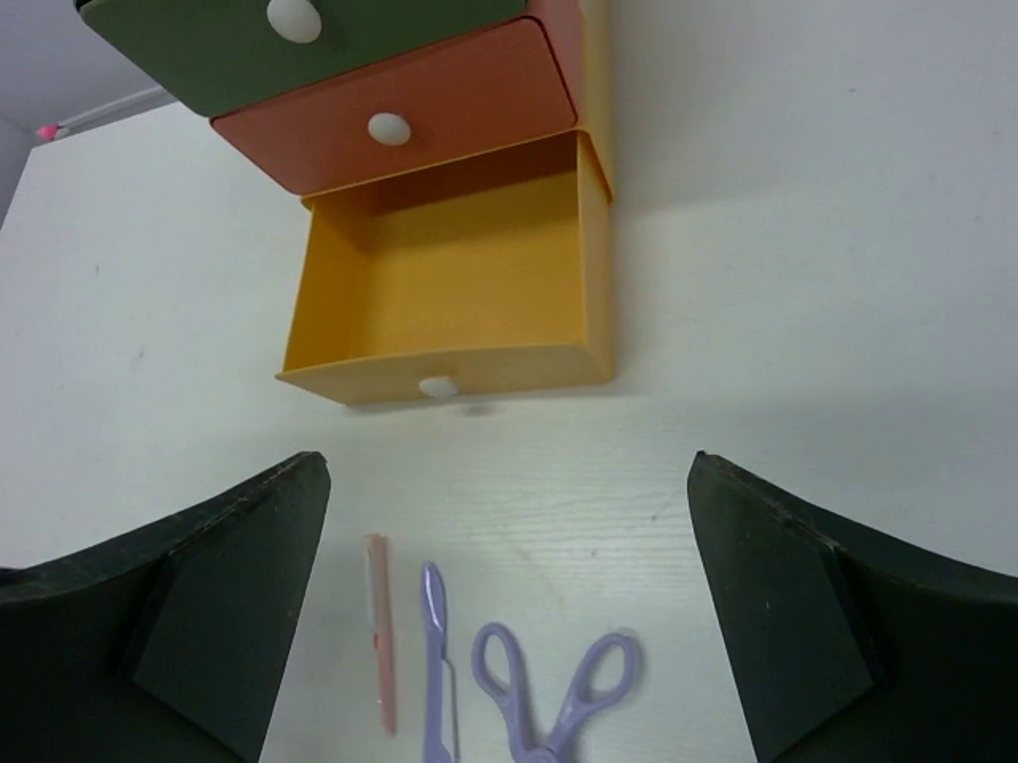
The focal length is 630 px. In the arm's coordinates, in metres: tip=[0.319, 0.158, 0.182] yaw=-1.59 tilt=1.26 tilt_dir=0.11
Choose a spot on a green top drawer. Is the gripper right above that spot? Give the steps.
Green top drawer: at (213, 51)
Where the gripper would land: (651, 549)
Offset right in the image ≈ -0.149 m
Offset up in the image ≈ 0.213 m
Image right, in the arm's axes = (cos(yaw), sin(yaw)) = (cos(-1.59), sin(-1.59)) = (-0.019, -1.000)
Image up, in the arm's axes = (-sin(yaw), cos(yaw)) = (1.000, -0.019)
Move = offset right × image right + offset up × image up = -0.149 × (-0.019, -1.000) + 0.213 × (1.000, -0.019) = (0.216, 0.145) m
Target = tip + move = (0.319, 0.158) + (0.216, 0.145) = (0.535, 0.303) m
Distance to move = √(0.216² + 0.145²) = 0.260 m
Lined up (within 0.02 m)? 0.260 ≥ 0.02, so no
